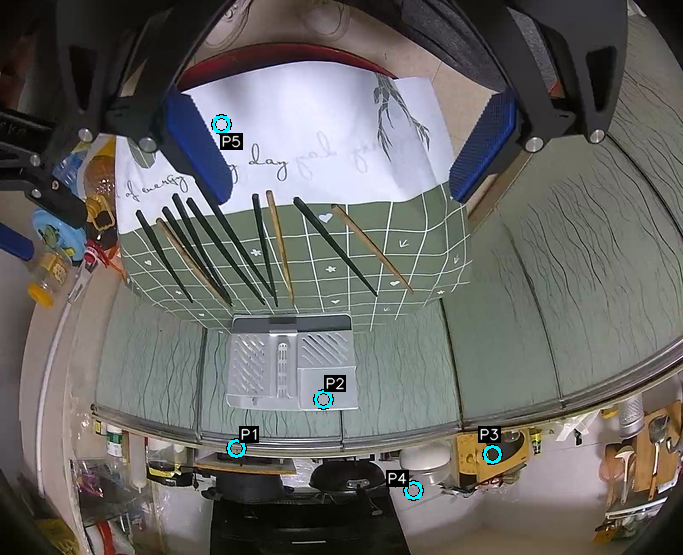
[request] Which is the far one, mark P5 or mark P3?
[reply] Mark P3
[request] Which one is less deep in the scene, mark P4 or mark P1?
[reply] Mark P1
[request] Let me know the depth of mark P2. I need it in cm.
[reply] Approx. 42.8 centimeters
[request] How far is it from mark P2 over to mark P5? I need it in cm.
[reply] Approx. 43.5 centimeters
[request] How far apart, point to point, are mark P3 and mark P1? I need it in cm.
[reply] Approx. 108.6 centimeters
